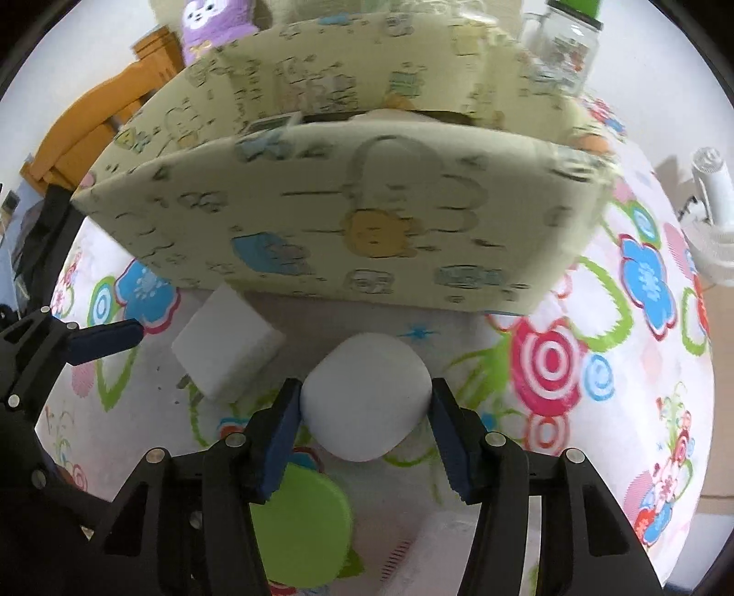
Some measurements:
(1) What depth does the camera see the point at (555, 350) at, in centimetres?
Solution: 12.4 centimeters
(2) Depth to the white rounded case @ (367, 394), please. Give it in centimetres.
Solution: 10.7 centimeters
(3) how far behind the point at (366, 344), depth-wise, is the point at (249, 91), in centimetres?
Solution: 2.7 centimeters
